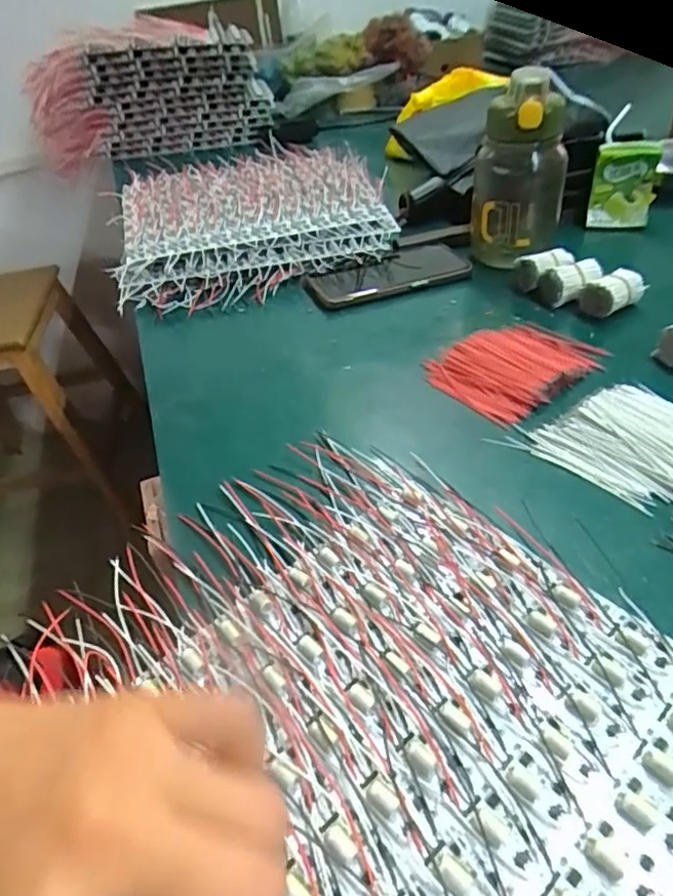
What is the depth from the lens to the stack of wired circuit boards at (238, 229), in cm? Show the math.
Opposite edges: (110, 274), (393, 216)
True size across the line of sight: about 35.8 cm
Size in the image = sqrt((393 - 110)^2 + (274 - 216)^2) = 289 px
Focal length: about 590 px
Distance = focal length * true size / size in the image = 590 * 35.8 / 289 = 73.1 cm
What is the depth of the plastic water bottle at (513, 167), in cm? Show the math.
Opposite edges: (536, 66), (507, 269)
True size across the line of sight: about 20.3 cm
Size in the image = sqrt((536 - 507)^2 + (269 - 66)^2) = 205 px
Distance = focal length * true size / size in the image = 590 * 20.3 / 205 = 58.4 cm
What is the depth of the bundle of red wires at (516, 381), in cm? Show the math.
Opposite edges: (424, 368), (608, 354)
True size across the line of sight: about 14.7 cm
Size in the image = sqrt((608 - 424)^2 + (368 - 354)^2) = 185 px
Distance = focal length * true size / size in the image = 590 * 14.7 / 185 = 46.9 cm
